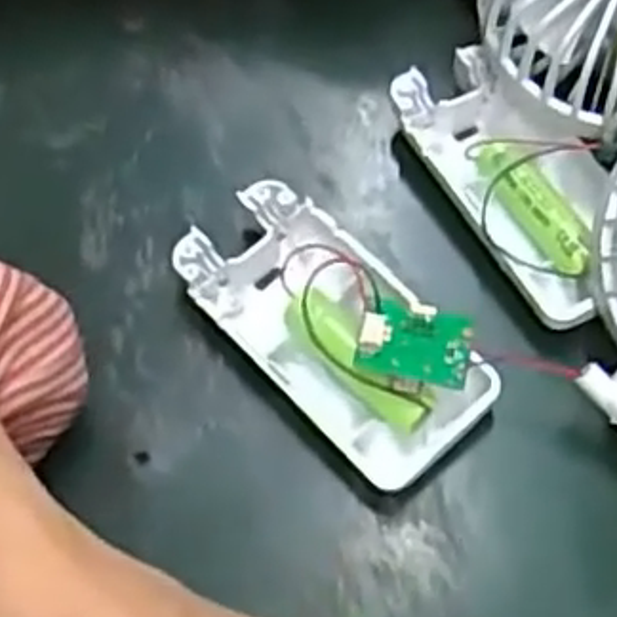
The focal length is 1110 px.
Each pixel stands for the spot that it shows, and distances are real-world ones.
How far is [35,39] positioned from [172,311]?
113 mm

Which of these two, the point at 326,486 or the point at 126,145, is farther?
the point at 126,145

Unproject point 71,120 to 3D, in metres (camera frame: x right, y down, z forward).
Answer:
(-0.073, -0.059, 0.352)

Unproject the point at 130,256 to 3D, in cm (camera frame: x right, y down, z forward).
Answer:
(-5.2, -1.5, 33.1)

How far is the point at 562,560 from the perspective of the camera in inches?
11.50

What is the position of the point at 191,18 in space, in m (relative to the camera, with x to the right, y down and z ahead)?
(-0.039, -0.097, 0.372)

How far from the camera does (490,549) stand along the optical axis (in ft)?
0.96

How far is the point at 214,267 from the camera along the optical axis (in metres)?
0.32

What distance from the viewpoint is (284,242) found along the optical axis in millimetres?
323

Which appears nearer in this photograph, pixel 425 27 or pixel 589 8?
pixel 589 8

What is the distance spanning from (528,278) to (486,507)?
64 millimetres

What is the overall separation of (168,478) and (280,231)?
3.04 inches

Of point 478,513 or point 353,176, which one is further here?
point 353,176

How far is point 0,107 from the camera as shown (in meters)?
0.36

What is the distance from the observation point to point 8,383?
273 millimetres

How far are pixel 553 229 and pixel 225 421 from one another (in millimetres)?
107

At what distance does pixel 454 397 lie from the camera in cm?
29.2

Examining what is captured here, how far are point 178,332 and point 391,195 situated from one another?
0.08 metres

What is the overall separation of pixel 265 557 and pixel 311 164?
122 millimetres

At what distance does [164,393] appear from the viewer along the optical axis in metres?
0.31

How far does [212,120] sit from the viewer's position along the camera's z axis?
0.35 meters
